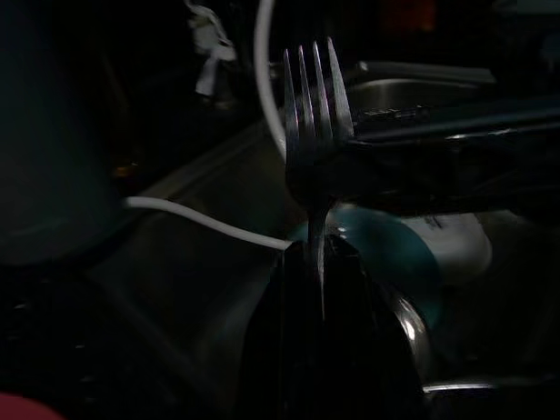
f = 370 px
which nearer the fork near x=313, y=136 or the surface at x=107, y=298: The fork near x=313, y=136.
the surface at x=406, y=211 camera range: 0.088 m.
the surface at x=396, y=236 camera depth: 0.494 m.
